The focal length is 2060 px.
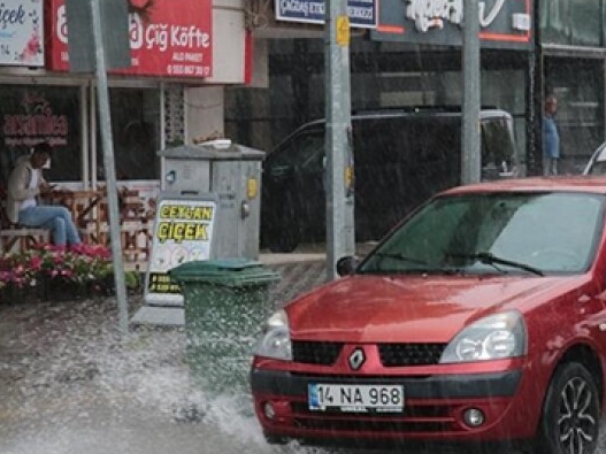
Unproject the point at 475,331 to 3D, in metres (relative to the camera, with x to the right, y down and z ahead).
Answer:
(0.83, 0.51, 9.93)

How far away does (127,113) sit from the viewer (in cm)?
2540

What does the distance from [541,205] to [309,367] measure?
1926 mm

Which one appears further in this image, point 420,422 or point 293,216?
point 293,216

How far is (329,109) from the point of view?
17591 mm

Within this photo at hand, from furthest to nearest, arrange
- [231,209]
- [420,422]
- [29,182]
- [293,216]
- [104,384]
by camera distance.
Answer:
[293,216], [29,182], [231,209], [104,384], [420,422]

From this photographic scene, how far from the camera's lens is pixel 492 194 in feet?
38.5

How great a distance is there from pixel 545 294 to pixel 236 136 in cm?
2497

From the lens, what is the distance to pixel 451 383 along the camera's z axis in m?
9.83

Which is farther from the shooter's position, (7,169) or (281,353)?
(7,169)

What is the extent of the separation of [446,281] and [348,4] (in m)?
17.8

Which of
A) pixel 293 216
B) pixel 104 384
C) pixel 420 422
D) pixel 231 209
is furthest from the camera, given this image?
pixel 293 216

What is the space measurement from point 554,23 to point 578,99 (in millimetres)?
3252

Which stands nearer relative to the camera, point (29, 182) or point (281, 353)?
point (281, 353)

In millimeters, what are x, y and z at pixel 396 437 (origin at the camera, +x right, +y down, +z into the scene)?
(453, 1025, 10018)

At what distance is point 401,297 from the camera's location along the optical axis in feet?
34.4

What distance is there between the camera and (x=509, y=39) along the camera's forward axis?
32.4 metres

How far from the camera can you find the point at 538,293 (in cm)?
1029

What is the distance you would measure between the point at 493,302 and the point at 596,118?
27.1 metres

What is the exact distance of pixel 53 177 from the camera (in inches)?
956

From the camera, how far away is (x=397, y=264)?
37.2 ft

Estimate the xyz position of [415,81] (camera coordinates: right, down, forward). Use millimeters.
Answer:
(1899, -2461, 34760)

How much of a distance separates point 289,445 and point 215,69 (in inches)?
574
